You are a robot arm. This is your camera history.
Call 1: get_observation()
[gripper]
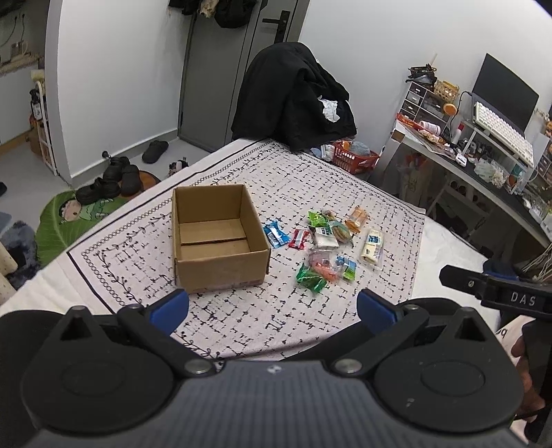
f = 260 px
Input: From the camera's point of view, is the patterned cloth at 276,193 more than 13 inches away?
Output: yep
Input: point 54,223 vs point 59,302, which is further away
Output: point 54,223
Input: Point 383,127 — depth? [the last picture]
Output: roughly 43.3 inches
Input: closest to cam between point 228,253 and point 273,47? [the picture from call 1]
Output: point 228,253
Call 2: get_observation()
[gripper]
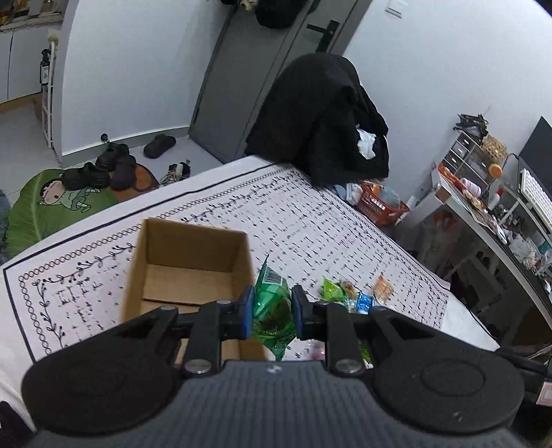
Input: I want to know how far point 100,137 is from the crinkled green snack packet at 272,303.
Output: roughly 56.3 inches
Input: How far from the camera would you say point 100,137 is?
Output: roughly 42.7 inches
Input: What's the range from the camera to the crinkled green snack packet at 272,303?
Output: roughly 5.5 inches
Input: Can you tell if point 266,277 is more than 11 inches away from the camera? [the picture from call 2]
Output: nope
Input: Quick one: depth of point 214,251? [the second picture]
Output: roughly 15.0 inches
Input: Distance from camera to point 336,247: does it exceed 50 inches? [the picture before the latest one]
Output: nope
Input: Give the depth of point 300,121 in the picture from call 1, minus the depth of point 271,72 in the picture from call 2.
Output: -12.0 inches
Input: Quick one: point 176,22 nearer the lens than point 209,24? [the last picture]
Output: yep
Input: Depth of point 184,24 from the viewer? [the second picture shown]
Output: roughly 38.4 inches
